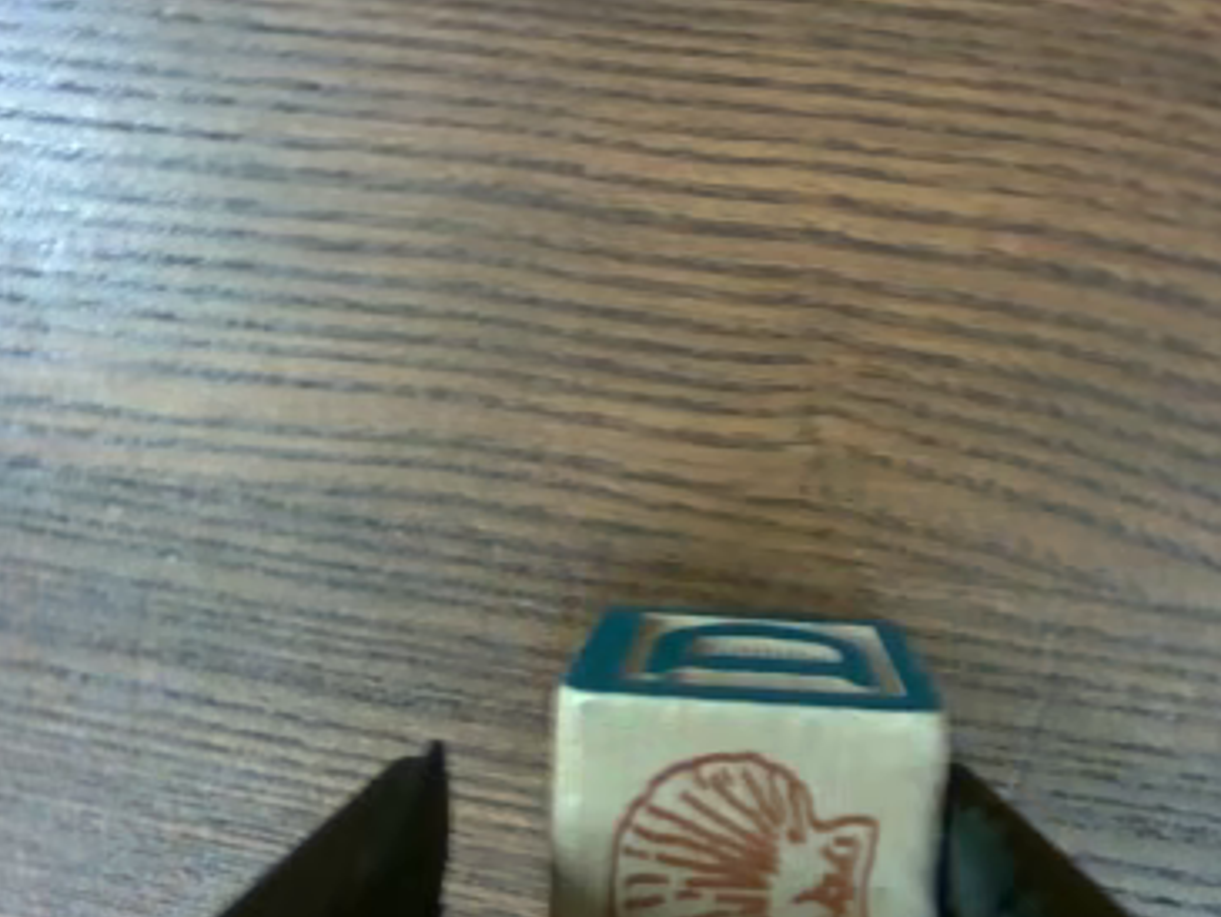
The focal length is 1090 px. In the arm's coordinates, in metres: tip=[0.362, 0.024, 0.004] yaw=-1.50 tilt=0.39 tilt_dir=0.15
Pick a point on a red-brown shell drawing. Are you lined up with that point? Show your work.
Red-brown shell drawing: pixel (740, 875)
Spot straight below the gripper: (680, 814)
Offset right in the image ≈ 0.005 m
Offset up in the image ≈ 0.002 m
Image right, in the arm's axes = (cos(yaw), sin(yaw)) = (cos(-1.50), sin(-1.50)) = (0.071, -0.997)
Image up, in the arm's axes = (-sin(yaw), cos(yaw)) = (0.997, 0.071)
Move = offset right * image right + offset up * image up = 0.005 * (0.071, -0.997) + 0.002 * (0.997, 0.071) = (0.002, -0.005) m
Goal = tip + move = (0.362, 0.024) + (0.002, -0.005) = (0.364, 0.019) m
Length of the move = sqrt(0.002^2 + (-0.005)^2) = 0.005 m
Lined up (within 0.02 m)? 0.005 < 0.02, so yes
